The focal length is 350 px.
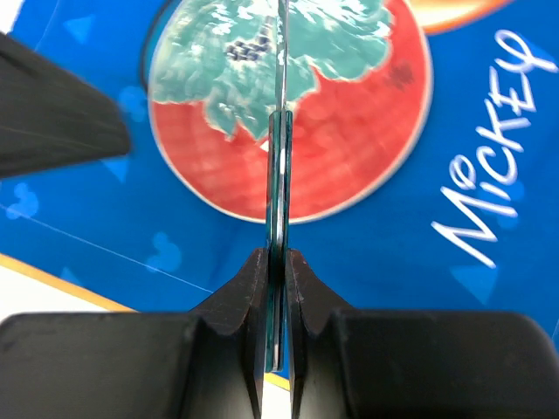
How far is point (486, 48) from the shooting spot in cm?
25.8

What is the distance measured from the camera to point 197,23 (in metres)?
0.283

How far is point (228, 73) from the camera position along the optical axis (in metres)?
0.286

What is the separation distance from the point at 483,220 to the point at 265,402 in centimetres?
21.9

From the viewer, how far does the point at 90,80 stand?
31.8 centimetres

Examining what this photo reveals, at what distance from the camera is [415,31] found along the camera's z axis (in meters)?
0.245

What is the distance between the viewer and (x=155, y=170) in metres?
0.301

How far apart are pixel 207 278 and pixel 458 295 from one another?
19.4cm

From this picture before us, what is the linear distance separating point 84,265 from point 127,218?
0.061 m

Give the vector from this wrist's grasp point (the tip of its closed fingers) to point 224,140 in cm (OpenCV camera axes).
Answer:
(-4.3, -7.6, 13.3)

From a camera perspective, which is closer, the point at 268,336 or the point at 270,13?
the point at 268,336

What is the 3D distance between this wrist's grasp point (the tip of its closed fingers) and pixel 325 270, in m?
0.129

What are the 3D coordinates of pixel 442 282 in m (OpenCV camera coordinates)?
(0.123, 0.055, 0.253)

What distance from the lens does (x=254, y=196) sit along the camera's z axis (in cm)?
26.6

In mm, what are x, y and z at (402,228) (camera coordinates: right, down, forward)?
(95, 15, 260)

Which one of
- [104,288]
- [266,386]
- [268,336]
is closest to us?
[268,336]

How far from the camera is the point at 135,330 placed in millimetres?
33

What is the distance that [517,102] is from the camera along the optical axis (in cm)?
25.1

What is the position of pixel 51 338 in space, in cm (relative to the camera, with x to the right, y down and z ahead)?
(-2.2, 1.2, 3.3)

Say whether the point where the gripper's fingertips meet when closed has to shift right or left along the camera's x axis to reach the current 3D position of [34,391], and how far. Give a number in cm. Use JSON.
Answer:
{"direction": "left", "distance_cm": 2.1}

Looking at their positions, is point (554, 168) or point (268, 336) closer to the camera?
point (268, 336)

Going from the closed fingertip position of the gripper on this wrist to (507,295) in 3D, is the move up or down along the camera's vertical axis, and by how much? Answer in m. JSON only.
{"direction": "down", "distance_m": 0.042}

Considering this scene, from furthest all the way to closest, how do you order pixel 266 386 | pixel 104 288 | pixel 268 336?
pixel 104 288, pixel 266 386, pixel 268 336

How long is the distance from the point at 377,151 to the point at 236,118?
0.381 feet

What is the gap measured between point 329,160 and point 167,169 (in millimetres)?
140
